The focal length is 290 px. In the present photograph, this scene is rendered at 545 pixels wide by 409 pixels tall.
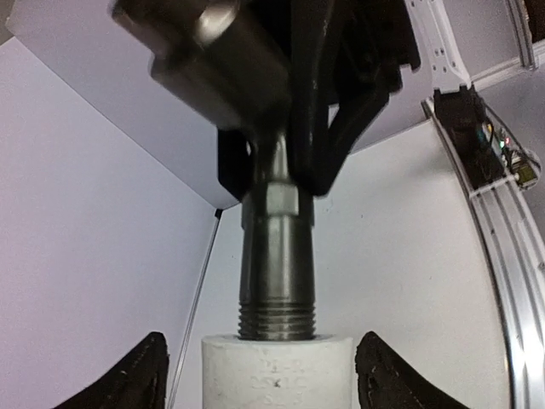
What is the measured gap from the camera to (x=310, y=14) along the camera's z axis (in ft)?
0.239

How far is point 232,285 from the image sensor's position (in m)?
0.725

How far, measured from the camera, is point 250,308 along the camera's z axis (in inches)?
2.66

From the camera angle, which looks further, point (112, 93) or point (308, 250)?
point (112, 93)

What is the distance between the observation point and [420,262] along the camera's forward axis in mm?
435

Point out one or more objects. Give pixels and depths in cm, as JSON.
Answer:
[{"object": "grey metal faucet", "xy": [277, 273], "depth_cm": 6.8}, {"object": "white fitting", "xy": [277, 371], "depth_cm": 5.4}]

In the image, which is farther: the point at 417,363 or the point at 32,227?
the point at 32,227

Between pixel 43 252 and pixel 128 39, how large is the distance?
548 mm

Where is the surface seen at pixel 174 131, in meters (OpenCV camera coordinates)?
(-0.263, -0.197, 0.796)

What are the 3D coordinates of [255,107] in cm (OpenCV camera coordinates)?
(-0.2, -2.3, 6.9)

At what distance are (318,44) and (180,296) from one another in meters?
0.840

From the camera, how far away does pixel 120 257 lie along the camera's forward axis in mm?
695

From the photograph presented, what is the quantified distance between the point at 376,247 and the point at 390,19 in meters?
0.475

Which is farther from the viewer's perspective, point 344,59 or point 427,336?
point 427,336

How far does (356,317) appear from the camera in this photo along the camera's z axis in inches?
17.96

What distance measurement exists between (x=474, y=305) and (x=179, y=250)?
30.60 inches

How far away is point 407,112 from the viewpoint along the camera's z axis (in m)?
0.631

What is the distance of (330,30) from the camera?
73 millimetres
